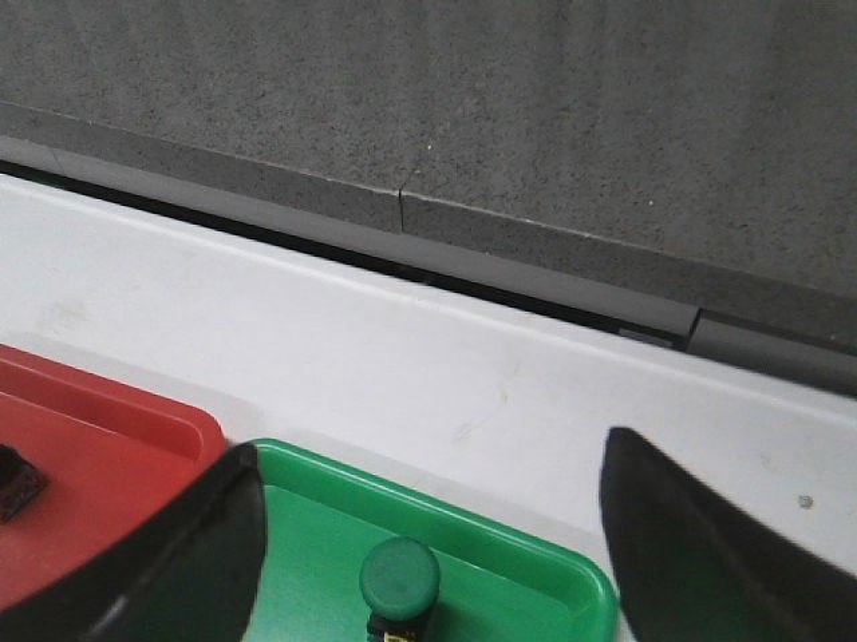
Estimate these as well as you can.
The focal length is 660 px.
(1) How far should the hand move laterally to line up with the red tray seen at (x=117, y=448) in inches? Round it.
Solution: left 8
(2) How much farther forward along the approach axis is the green button seen at (x=399, y=574) than the fingertips in inches? Round it. Number only.
Solution: 6
(3) Should the TCP slide left or right to align with the green button seen at (x=399, y=574)?
Solution: left
(4) In the approach direction, what's the distance between the fingertips and the red tray seen at (x=117, y=448) in inches? Round it. Number only.
Solution: 12
